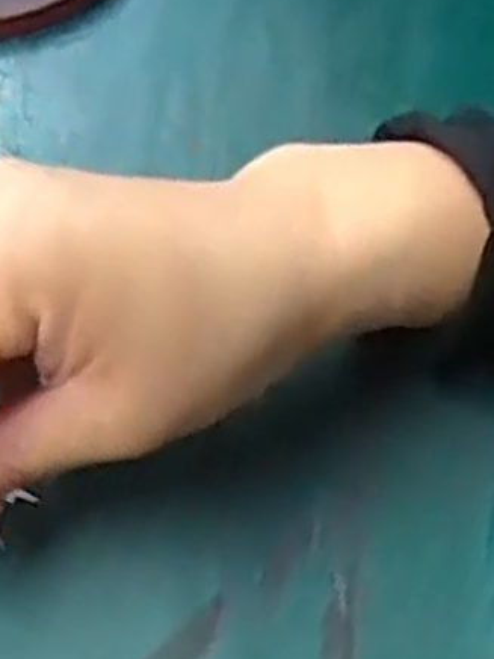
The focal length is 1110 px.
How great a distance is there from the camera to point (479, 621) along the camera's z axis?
0.953ft

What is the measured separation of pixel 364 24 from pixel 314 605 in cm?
20.3

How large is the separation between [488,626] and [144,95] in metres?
0.20

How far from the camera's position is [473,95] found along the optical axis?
37.4cm

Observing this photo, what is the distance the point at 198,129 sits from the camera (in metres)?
0.37

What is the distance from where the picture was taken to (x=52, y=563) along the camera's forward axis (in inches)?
11.62

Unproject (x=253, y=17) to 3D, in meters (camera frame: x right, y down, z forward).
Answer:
(0.002, -0.106, 0.391)

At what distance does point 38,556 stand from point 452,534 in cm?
11.3

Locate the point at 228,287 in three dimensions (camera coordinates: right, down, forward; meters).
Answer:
(-0.004, -0.009, 0.245)

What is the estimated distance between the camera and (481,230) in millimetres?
278

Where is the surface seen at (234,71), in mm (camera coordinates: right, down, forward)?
(-4, -85, 381)

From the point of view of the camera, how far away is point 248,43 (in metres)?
0.39

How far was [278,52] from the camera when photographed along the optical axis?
1.264ft

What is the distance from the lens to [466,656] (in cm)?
28.6

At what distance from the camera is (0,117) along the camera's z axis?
0.37 metres
